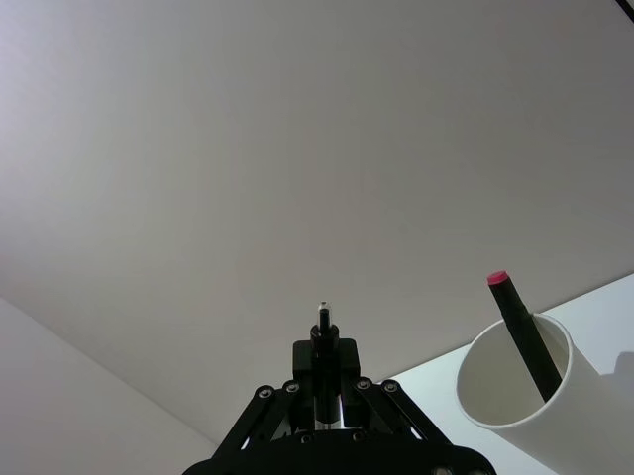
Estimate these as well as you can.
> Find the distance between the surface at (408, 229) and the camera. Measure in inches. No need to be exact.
16 inches
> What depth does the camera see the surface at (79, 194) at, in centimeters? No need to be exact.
52 centimeters
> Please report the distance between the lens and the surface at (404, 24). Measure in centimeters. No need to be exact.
31 centimeters
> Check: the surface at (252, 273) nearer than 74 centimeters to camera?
Yes
